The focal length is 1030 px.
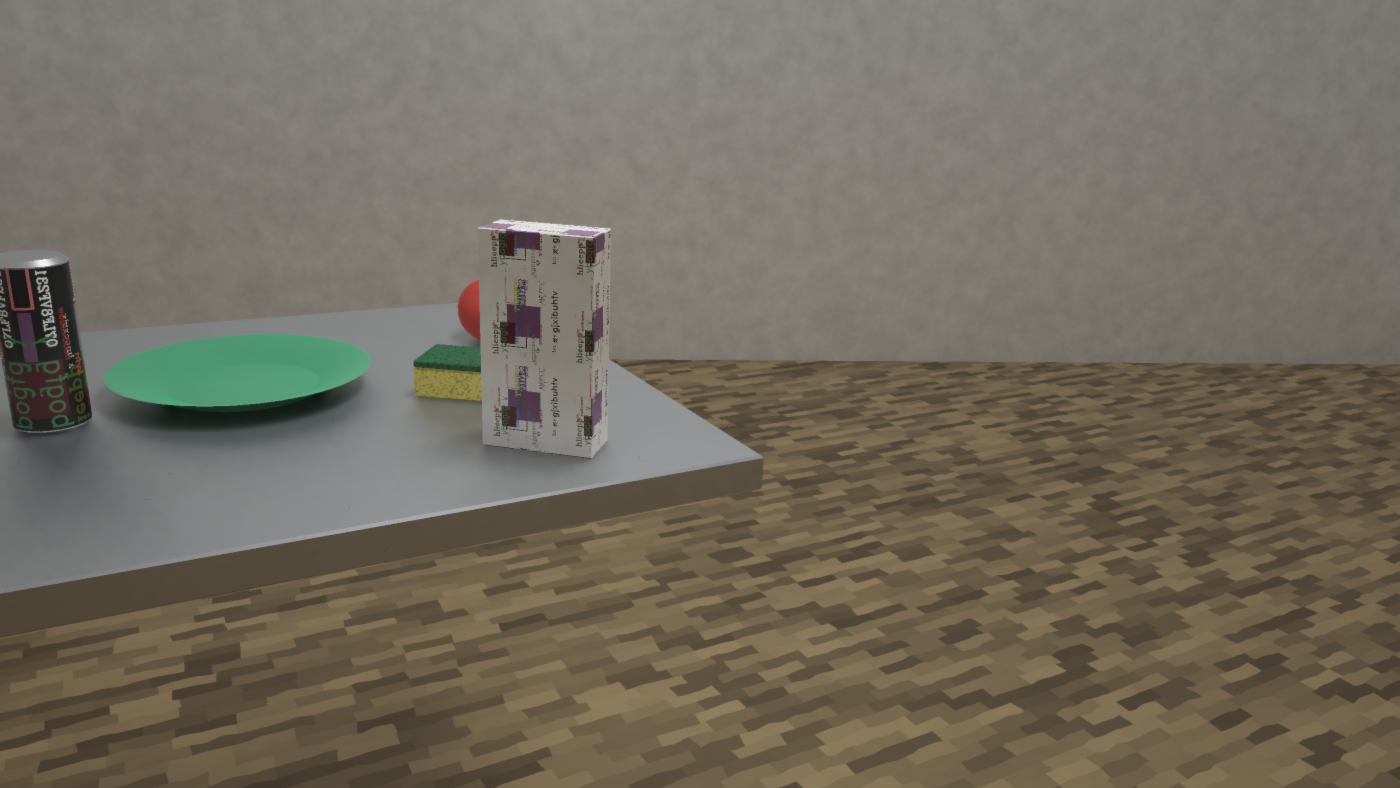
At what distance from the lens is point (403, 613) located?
1.933 meters

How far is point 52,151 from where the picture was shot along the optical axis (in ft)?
10.259

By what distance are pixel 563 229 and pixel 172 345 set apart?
1.442 ft

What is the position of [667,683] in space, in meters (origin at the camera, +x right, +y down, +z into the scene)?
(-0.055, 0.492, 1.758)

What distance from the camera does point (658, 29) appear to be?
3236 mm

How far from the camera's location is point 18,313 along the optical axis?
752 mm

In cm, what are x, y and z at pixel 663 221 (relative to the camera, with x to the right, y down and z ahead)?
(-12.1, -57.2, 343.0)

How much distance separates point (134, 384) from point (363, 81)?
2.557 meters

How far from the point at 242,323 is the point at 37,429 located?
34.6cm

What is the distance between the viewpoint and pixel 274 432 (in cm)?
81.4

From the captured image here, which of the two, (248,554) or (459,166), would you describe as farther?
(459,166)

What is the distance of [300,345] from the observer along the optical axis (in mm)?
991

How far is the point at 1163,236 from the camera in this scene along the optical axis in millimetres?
3673

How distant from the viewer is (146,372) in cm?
90.2

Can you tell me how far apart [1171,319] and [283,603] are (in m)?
3.178

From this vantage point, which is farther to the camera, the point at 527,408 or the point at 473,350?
the point at 473,350

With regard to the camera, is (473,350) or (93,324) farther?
(93,324)
